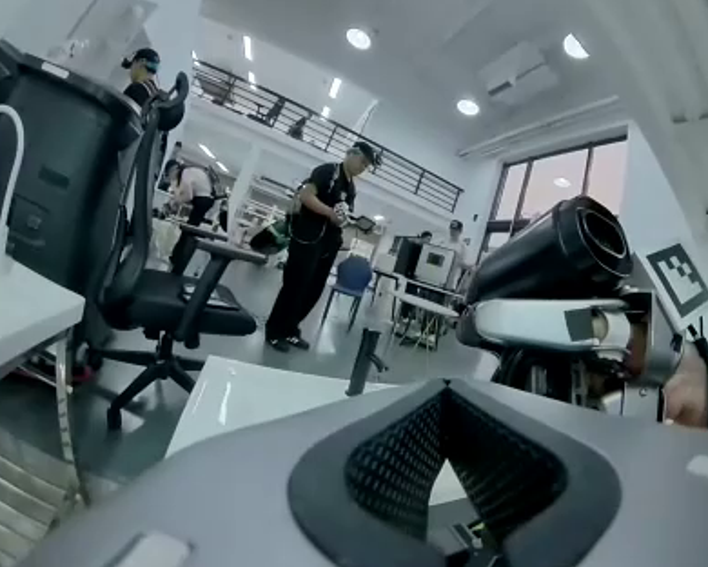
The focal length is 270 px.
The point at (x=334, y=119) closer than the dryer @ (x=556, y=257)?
no

